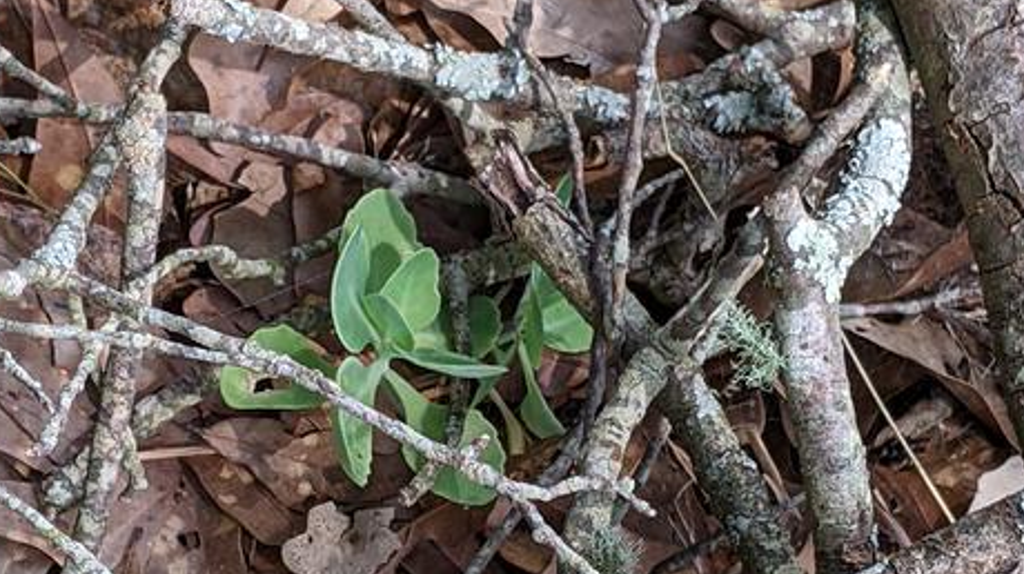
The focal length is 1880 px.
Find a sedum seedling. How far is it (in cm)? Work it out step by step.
Pixel: (417, 350)
Edges: (257, 332), (586, 345)
Size in the image = √((586 − 257)² + (345 − 332)²) = 329 px
Actual size ≈ 9.1 cm
Distance = focal length × actual size ÷ size in the image = 1880 × 9.1 ÷ 329 = 52.0 cm
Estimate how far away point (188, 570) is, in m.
0.54
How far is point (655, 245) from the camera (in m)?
0.52
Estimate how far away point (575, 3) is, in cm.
55.7
